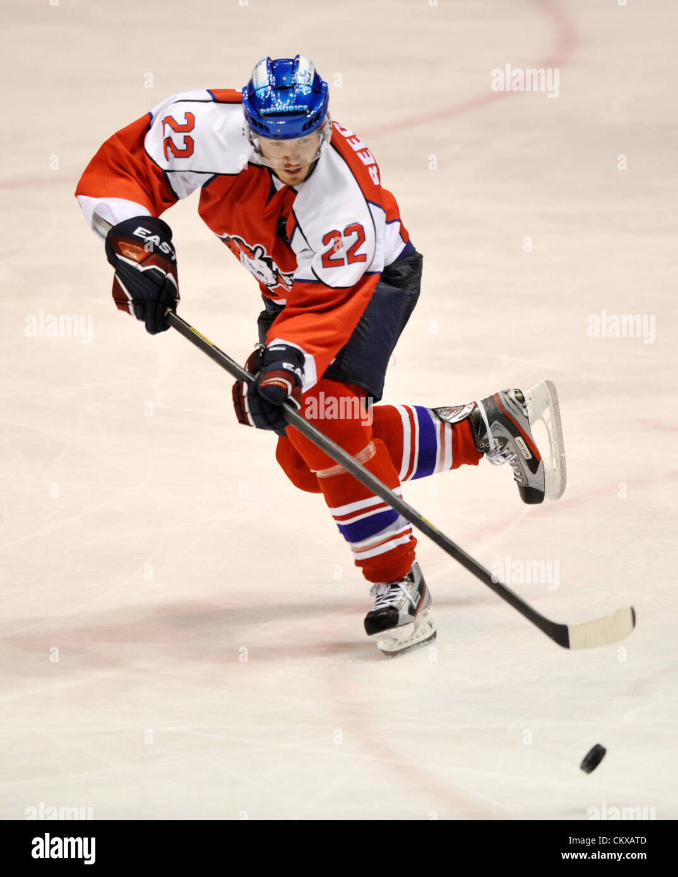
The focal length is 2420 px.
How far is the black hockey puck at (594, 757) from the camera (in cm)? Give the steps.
Opposite edges: (603, 745), (583, 772)
Real size ≈ 5.8 cm
Apparent size = √((603 - 583)² + (772 - 745)²) = 34 px
Distance = focal length × real size / apparent size = 2420 × 5.8 / 34 = 412.8 cm
